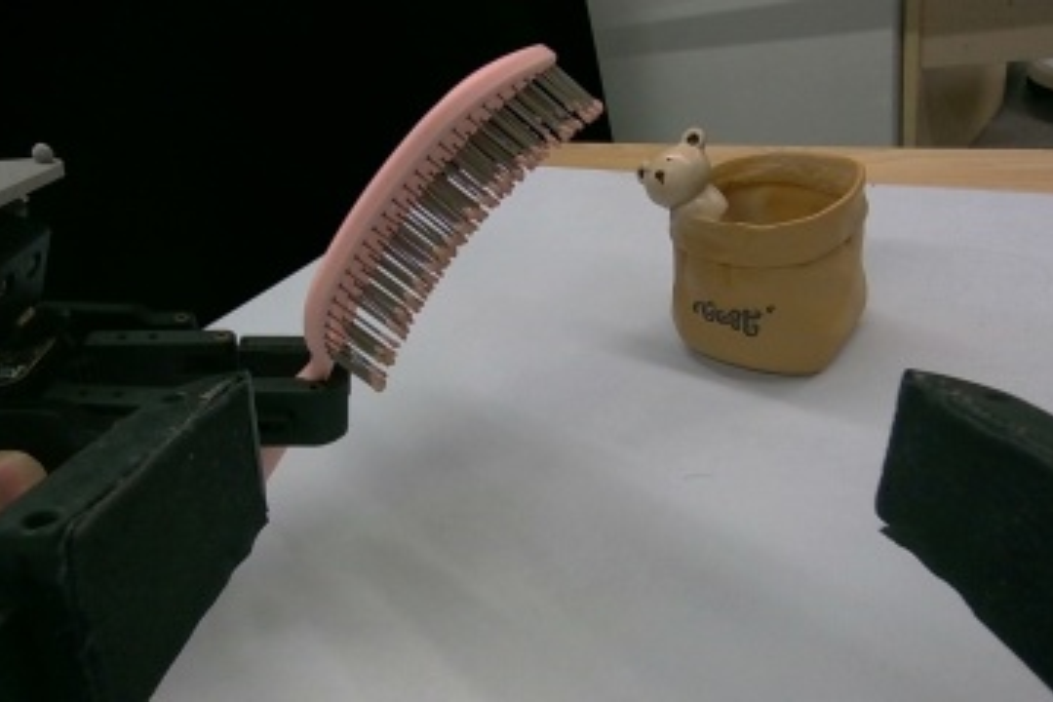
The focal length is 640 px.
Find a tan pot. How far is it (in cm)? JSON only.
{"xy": [767, 293], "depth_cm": 25.6}
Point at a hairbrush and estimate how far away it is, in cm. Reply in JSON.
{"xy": [513, 109], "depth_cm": 18.0}
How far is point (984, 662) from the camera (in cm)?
17.2
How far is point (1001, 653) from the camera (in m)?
0.173
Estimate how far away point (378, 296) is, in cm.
19.7
